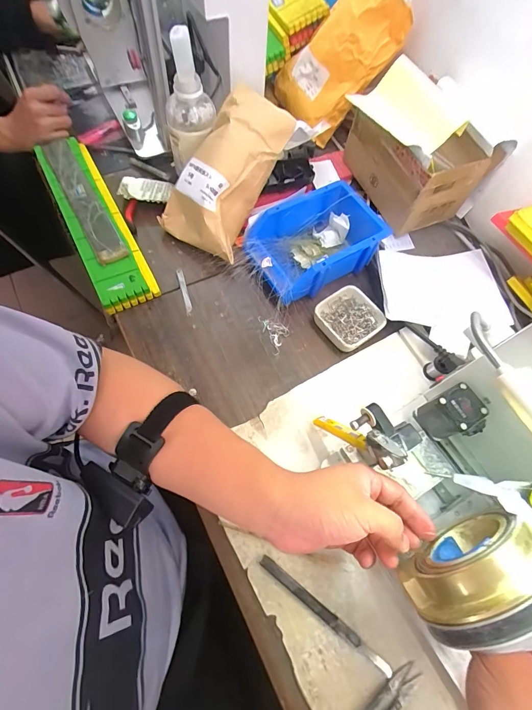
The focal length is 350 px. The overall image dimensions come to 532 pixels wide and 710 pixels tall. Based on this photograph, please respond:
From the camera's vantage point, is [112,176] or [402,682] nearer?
[402,682]

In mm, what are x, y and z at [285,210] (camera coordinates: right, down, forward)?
(28, -210, 514)

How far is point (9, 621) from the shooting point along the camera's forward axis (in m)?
0.22

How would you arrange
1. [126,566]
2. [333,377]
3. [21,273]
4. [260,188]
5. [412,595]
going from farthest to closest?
1. [21,273]
2. [260,188]
3. [333,377]
4. [126,566]
5. [412,595]

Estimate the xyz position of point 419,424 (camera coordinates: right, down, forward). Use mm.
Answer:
(179, 81, 414)

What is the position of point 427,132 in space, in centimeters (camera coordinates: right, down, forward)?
(25.3, -35.0, 55.8)

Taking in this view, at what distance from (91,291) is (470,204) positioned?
87.8 cm

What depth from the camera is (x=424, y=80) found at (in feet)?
1.72

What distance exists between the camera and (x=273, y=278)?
50.3 centimetres

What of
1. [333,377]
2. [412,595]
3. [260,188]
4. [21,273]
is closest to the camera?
[412,595]

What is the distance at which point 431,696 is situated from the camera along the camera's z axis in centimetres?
35.3

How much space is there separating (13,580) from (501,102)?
741 mm

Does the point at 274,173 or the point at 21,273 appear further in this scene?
the point at 21,273

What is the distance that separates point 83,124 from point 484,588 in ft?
3.06

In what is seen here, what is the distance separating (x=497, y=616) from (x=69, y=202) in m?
0.70

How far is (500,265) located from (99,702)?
713mm

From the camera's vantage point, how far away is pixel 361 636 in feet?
1.22

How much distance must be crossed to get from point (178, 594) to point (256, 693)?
0.13 metres

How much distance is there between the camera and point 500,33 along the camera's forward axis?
46.9cm

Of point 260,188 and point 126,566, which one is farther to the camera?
point 260,188

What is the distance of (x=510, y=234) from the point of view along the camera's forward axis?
0.47m

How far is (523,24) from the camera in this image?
1.455 feet

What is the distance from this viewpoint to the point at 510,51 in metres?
0.46
